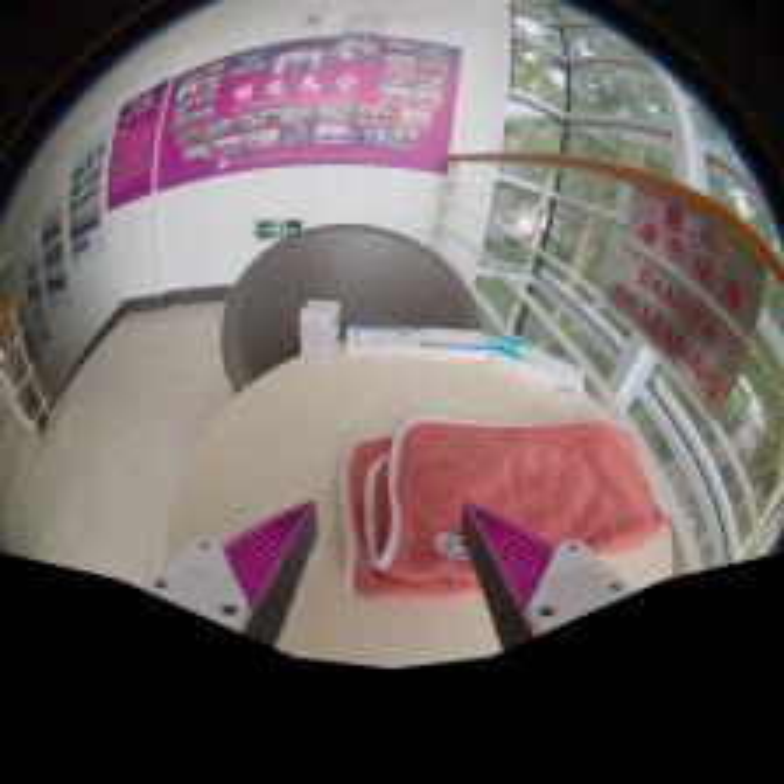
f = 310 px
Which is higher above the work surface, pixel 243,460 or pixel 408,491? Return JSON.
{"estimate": "pixel 408,491"}

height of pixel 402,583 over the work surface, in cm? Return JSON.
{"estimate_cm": 2.8}

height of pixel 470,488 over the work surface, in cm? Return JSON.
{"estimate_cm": 2.6}

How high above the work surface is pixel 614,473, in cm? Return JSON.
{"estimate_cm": 2.8}

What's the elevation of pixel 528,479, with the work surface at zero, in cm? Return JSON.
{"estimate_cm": 1.9}

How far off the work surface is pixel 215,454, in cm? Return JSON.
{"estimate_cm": 0.0}

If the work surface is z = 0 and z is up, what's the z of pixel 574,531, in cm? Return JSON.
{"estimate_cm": 2.1}

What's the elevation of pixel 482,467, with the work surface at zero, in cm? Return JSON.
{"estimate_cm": 2.5}

